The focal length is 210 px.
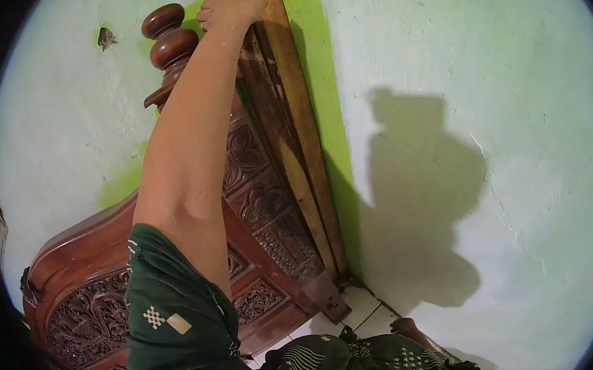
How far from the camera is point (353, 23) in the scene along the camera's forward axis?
259 millimetres

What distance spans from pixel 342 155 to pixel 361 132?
123mm

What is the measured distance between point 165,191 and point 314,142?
0.47 m

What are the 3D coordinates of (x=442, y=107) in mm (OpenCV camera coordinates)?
(206, -110, 233)

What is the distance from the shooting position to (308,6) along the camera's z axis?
0.29 meters

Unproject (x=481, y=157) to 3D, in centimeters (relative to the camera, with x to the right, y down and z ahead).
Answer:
(26.3, -3.7, 21.4)

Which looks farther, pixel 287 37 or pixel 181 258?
pixel 287 37

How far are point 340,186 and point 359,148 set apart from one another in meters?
0.22

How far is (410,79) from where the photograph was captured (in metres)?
0.25

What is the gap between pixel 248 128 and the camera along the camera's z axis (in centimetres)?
34.9

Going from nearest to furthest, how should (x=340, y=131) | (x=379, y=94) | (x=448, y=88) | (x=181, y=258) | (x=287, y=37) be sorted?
(x=181, y=258), (x=448, y=88), (x=379, y=94), (x=287, y=37), (x=340, y=131)

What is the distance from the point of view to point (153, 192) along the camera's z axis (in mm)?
146

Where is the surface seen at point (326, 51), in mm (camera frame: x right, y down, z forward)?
(55, -257, 347)

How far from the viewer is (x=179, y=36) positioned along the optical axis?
0.24 m

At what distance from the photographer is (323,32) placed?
1.040 ft

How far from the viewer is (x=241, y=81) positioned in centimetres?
41.4

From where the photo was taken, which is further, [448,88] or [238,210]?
[238,210]

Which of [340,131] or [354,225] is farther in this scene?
[354,225]

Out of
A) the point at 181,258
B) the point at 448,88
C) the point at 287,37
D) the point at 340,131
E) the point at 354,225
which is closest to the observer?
the point at 181,258

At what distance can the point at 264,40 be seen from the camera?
14.88 inches

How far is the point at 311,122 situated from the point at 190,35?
0.37 metres

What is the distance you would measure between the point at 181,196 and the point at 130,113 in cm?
35.8

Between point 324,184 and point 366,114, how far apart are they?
35.0 cm
